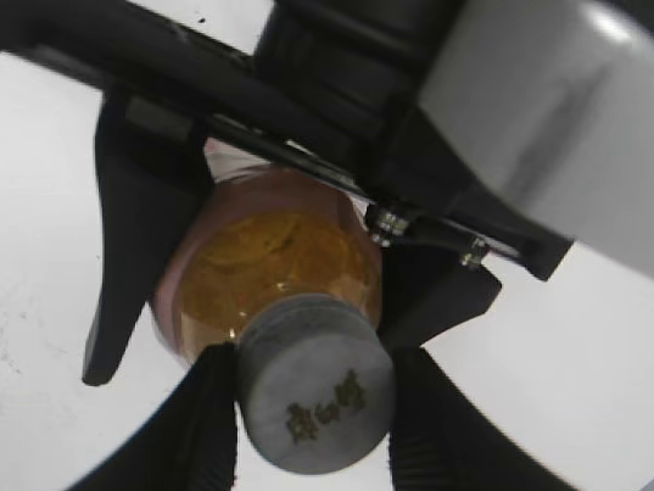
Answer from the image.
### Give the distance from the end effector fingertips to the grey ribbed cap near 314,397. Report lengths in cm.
2.0 centimeters.

